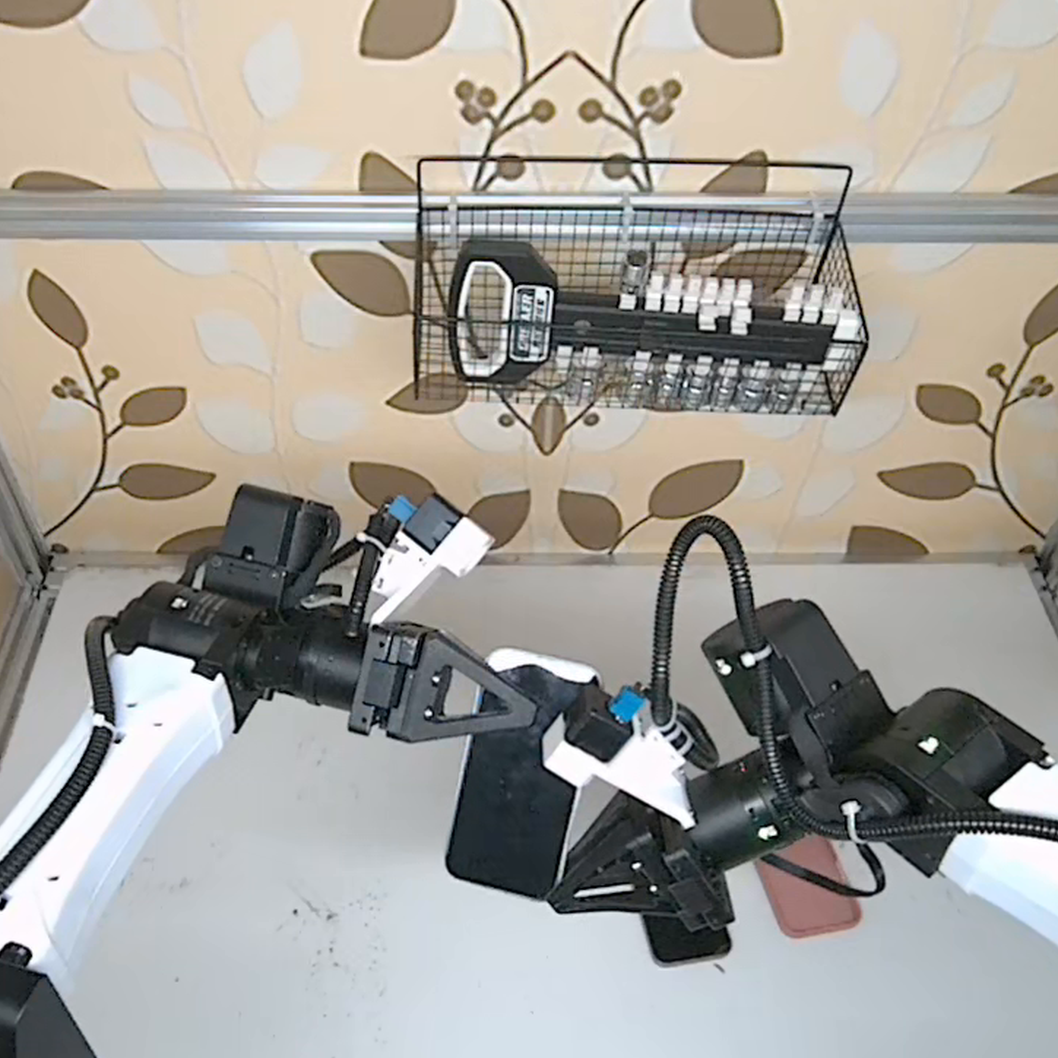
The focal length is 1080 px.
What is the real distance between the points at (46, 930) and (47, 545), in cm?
90.8
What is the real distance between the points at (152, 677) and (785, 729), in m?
0.335
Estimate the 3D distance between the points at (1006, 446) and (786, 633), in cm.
73.0
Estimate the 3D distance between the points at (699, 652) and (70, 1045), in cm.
37.5
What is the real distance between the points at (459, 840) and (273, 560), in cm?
20.3
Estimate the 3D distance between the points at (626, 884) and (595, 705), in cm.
14.5
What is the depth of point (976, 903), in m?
0.513
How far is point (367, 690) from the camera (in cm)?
61.7
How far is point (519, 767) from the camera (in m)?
0.680
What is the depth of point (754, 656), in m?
0.559
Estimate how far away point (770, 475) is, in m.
1.173
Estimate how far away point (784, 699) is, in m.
0.574
